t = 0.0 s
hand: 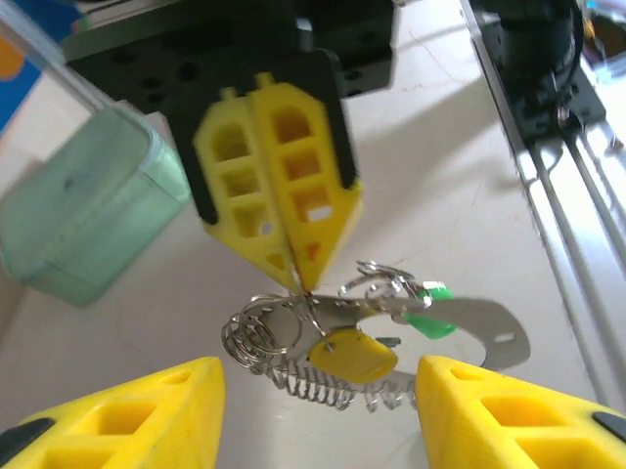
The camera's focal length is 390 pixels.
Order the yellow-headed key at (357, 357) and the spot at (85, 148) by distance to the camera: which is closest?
The yellow-headed key at (357, 357)
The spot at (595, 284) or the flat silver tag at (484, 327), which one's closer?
The flat silver tag at (484, 327)
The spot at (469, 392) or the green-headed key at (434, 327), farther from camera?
The green-headed key at (434, 327)
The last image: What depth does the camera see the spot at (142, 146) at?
495 mm
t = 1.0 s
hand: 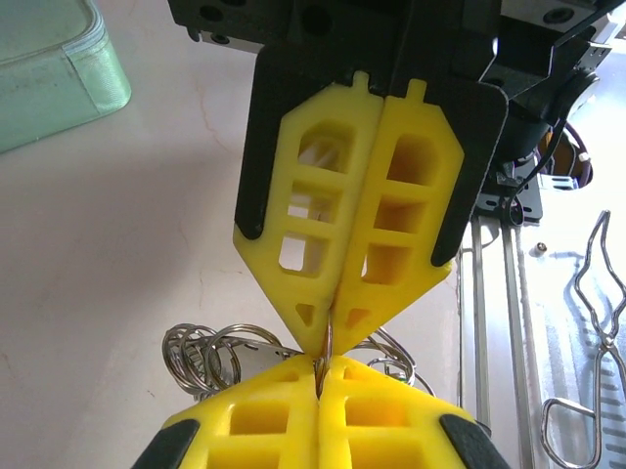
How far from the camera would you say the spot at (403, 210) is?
87 mm
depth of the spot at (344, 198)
80 mm
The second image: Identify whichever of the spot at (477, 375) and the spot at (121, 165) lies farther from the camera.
The spot at (121, 165)
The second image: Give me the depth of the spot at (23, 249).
345 mm
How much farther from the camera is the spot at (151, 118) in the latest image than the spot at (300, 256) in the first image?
328 mm
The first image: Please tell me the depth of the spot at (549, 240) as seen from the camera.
310 mm
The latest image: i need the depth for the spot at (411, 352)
306 mm
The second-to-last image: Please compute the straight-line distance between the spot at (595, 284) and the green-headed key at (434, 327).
206 mm
